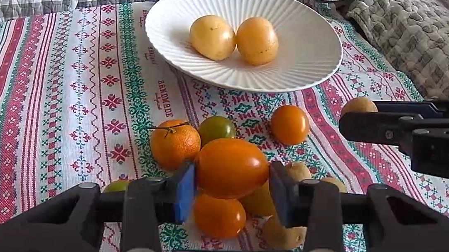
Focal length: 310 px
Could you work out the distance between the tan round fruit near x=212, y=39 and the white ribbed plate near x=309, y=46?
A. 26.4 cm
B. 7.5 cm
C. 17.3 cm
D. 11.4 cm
D.

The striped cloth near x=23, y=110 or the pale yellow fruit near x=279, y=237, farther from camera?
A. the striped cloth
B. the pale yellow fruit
A.

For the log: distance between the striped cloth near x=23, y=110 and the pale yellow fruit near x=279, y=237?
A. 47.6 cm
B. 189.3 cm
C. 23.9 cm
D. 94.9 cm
C.

